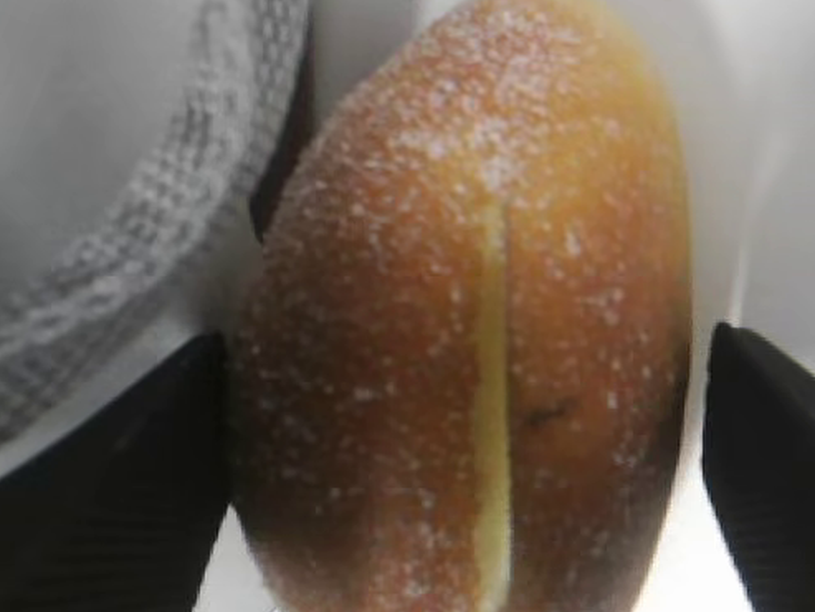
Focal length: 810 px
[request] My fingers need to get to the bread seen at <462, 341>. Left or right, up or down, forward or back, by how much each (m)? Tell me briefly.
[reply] The fingertips need to go 0.001 metres left, 0.021 metres up and 0.019 metres back.
